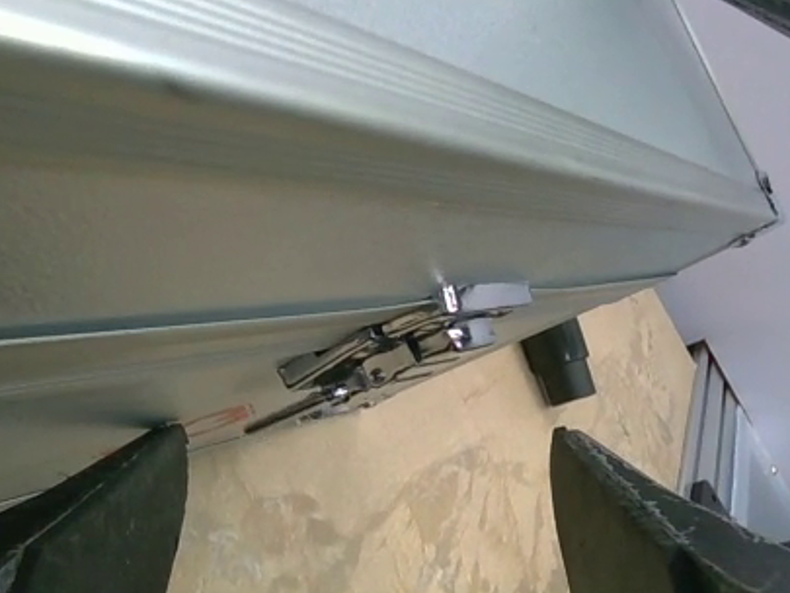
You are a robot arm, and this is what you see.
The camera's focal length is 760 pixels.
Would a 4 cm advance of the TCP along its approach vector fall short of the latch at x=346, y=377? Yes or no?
No.
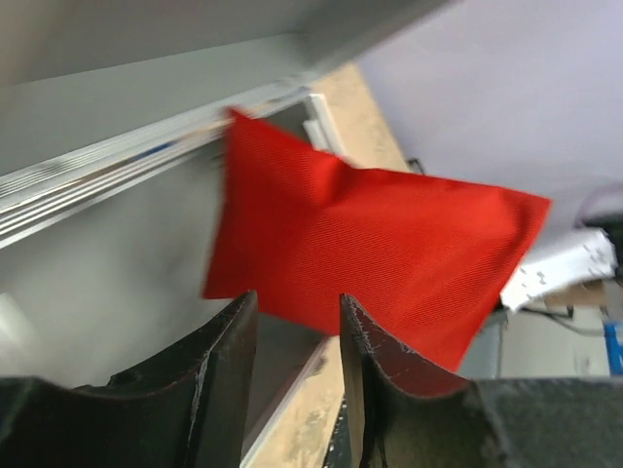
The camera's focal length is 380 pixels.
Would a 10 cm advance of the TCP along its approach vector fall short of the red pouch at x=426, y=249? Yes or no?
No.
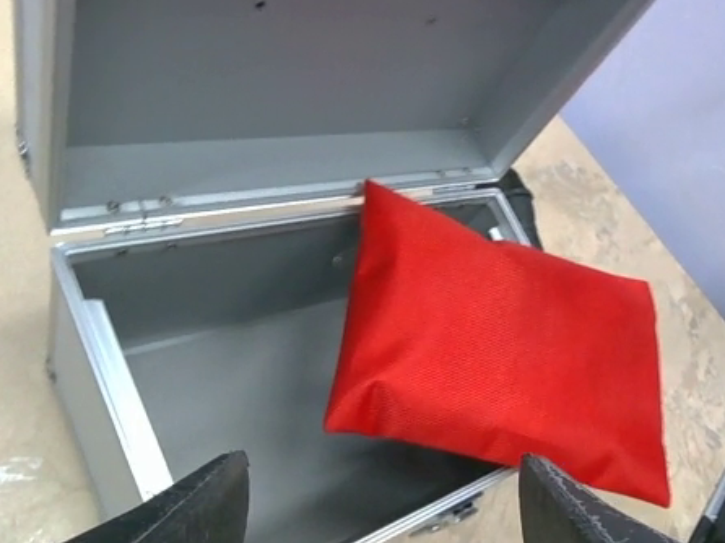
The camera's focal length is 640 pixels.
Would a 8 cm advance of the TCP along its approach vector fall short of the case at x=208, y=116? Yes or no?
Yes.
